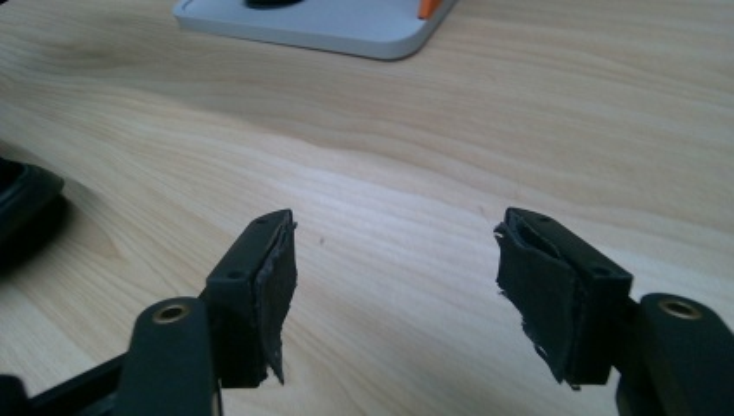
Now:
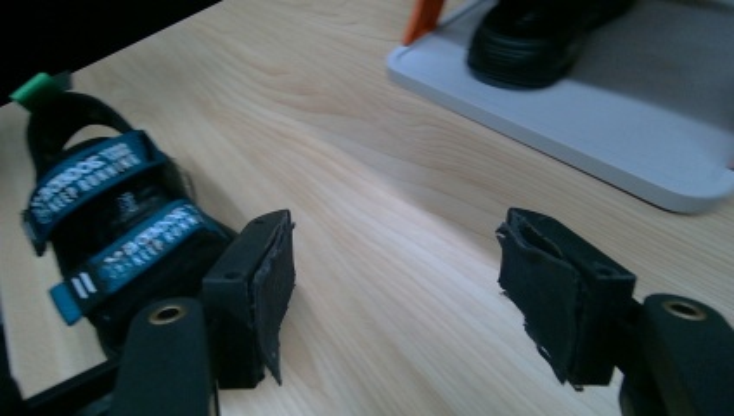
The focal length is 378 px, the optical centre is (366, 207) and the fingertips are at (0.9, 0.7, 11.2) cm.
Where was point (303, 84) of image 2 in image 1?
[102, 48]
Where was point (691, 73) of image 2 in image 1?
out of view
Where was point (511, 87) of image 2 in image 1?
[276, 6]
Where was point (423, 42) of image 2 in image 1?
out of view
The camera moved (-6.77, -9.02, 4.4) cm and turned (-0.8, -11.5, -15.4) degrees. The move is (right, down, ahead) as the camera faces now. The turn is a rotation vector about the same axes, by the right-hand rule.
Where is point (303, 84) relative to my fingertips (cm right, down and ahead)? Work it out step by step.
Match in image 1: (102, 48)
Lens distortion: small
Without the rotation = (102, 48) rotated by (0.8, 11.5, 15.4) degrees = (246, 8)
Parallax in y = 8 - 84 = -76 px
Pixels from centre = 8 - 207 = -199 px
Depth = (focal length · move down - pixels from centre · move ahead) / parallax = (378 · (-9.02) - (-199) · 4.4) / (-76) = (-3409.56 - (-875.6)) / (-76) = -2533.96 / (-76) = 33.3 cm
Right of the camera = (x - centre x) · depth / focal length = (303 - 366) · 33.3 / 378 = -5.5 cm
Down from the camera = (y - centre y) · depth / focal length = (84 - 207) · 33.3 / 378 = -10.8 cm
From the fingertips = (right, down, depth) - fingertips = (-5.5, -10.8, 33.3) - (0.9, 0.7, 11.2) = (-6.4, -11.5, 22.1) cm
Between the fingers? no
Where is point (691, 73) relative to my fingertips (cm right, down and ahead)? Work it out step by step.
Match in image 1: out of view, so can't triangulate
Depth ≈ 24.4 cm
Right of the camera ≈ 21.2 cm
Down from the camera ≈ -8.7 cm
From the fingertips = (right, down, depth) - fingertips = (21.2, -8.7, 24.4) - (0.9, 0.7, 11.2) = (20.3, -9.4, 13.2) cm
Between the fingers? no
